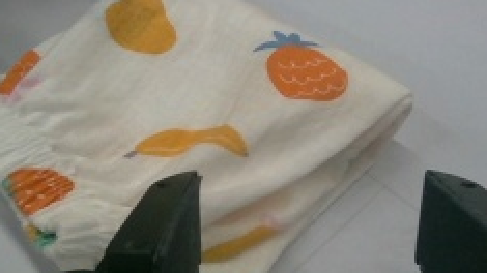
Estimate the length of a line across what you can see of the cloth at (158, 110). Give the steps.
Physical span: about 12.1 cm
Edges: (69, 30), (295, 234)
Span in pixels = sqrt((295 - 69)^2 + (234 - 30)^2) = 304 px
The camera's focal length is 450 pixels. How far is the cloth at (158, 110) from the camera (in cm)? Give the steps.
Depth = focal length * physical span / span in pixels = 450 * 12.1 / 304 = 17.9 cm
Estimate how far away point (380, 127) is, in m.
0.164
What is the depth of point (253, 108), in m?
0.162
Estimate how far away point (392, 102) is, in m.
0.161
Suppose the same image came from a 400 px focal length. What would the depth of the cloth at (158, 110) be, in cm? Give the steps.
Depth = focal length * physical span / span in pixels = 400 * 12.1 / 304 = 15.9 cm
